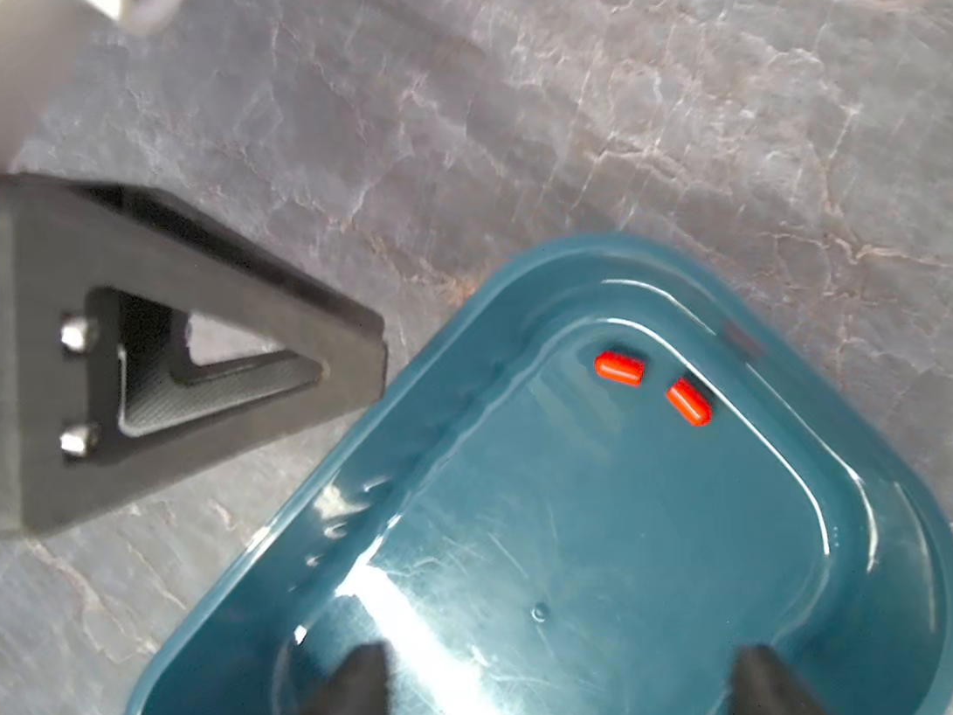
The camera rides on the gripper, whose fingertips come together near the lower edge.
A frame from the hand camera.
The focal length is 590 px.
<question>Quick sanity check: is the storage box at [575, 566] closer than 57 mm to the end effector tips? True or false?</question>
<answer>false</answer>
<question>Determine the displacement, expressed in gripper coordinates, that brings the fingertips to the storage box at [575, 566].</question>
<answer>right by 7 mm, down by 83 mm, forward by 107 mm</answer>
